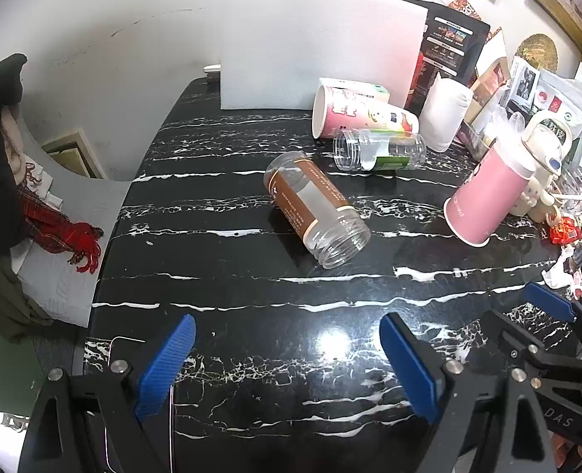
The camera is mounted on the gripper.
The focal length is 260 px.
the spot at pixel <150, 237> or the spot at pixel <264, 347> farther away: The spot at pixel <150, 237>.
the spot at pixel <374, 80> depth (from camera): 384 mm.
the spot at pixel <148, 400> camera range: 62 mm.
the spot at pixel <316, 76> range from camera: 388 mm.
